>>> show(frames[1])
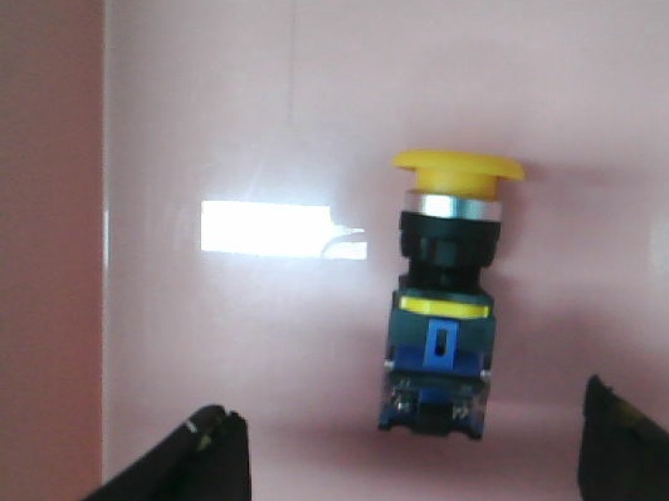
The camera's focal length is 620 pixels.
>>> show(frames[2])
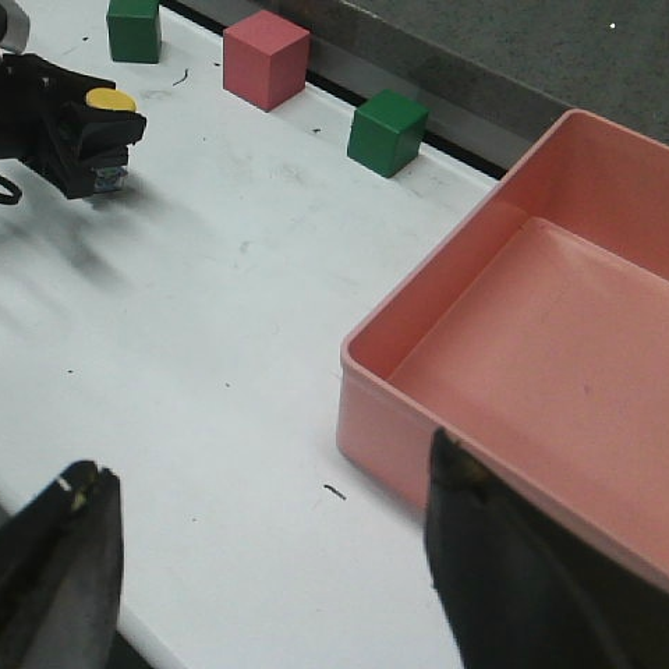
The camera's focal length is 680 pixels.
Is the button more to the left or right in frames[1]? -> Right.
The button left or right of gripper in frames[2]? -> Left.
